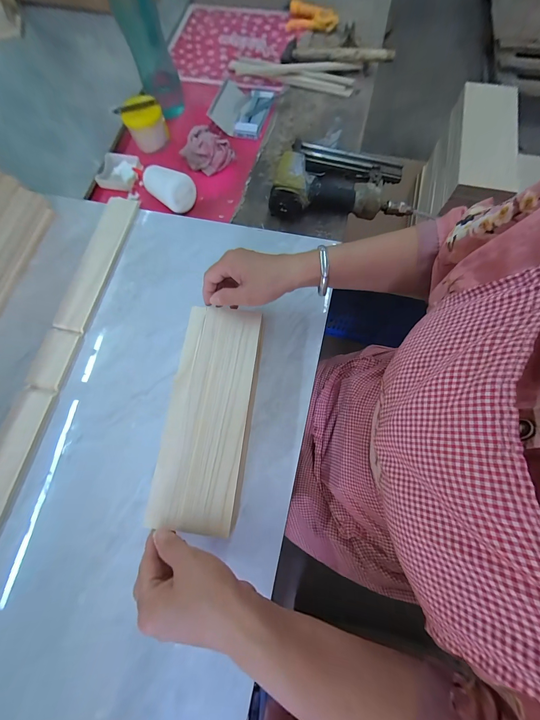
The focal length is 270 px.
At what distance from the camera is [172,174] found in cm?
49.6

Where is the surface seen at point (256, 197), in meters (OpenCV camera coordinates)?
(-0.026, -0.320, 0.535)

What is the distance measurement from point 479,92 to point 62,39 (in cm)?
102.3

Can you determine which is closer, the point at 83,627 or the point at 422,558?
the point at 422,558

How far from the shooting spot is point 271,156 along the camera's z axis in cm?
57.0

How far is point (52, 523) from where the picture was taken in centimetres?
36.9

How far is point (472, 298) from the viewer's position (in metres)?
0.213

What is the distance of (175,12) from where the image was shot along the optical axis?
717 mm

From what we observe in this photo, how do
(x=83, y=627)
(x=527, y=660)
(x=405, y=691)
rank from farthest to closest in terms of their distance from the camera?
1. (x=83, y=627)
2. (x=405, y=691)
3. (x=527, y=660)

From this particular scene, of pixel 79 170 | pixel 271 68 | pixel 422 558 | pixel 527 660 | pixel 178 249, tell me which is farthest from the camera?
pixel 271 68

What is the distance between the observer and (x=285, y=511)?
0.362m

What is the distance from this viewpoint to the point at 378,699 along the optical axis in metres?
0.197

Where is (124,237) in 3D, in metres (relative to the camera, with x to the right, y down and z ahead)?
(-0.266, -0.224, 0.497)

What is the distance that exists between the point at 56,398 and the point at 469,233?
56.9cm

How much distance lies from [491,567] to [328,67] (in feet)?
2.957

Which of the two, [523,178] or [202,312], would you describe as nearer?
[202,312]

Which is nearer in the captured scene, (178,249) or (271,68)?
(178,249)

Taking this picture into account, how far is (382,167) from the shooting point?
508 millimetres

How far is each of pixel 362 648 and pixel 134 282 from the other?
55.5 cm

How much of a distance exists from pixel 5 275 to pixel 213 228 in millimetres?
364

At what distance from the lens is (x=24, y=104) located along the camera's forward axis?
1.991 feet

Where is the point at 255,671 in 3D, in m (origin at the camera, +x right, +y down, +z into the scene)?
(-0.011, 0.238, 0.207)

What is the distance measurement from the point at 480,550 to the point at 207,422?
0.282 metres
